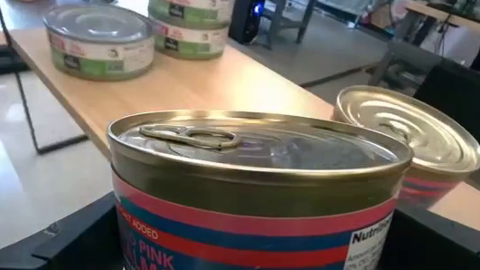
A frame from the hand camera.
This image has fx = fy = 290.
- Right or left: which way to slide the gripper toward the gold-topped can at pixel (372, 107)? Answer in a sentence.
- To center on the gold-topped can at pixel (372, 107), the arm must translate right.
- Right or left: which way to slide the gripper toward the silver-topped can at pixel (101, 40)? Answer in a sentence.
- To center on the silver-topped can at pixel (101, 40), the arm must translate left.
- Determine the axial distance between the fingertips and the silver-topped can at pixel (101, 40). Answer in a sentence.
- Counting only the direction the gripper points, the silver-topped can at pixel (101, 40) is ahead of the jaw tips by 132 millimeters.
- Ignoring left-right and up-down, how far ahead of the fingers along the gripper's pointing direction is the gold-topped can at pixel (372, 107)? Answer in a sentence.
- In the gripper's forward direction, the gap from the tips to the gold-topped can at pixel (372, 107) measures 92 millimeters.
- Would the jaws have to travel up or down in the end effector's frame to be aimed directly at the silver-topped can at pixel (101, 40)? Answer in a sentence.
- In the gripper frame, pointing straight at the silver-topped can at pixel (101, 40) requires the gripper to move up.
